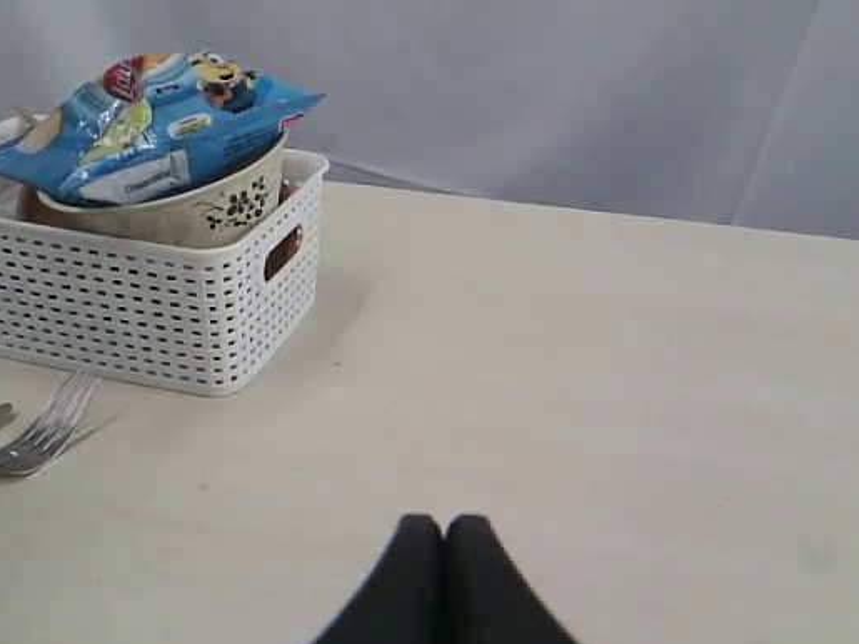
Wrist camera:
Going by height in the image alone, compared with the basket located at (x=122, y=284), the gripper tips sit lower.
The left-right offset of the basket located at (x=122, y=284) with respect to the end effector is 14.6 centimeters to the left.
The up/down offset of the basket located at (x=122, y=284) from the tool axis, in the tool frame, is 3.1 centimeters down.
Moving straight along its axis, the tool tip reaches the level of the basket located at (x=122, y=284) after 29.7 centimeters.
